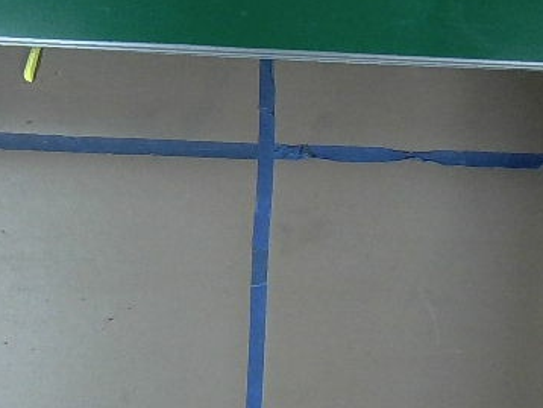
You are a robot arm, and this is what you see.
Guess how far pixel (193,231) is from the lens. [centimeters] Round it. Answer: Approximately 45 cm.
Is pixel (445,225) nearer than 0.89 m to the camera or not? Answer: Yep.
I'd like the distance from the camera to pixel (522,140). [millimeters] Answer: Approximately 458 mm.
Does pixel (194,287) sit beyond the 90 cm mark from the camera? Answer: Nope.
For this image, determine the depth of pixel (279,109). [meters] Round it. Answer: Approximately 0.45 m.
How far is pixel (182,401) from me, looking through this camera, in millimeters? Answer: Approximately 453 mm.
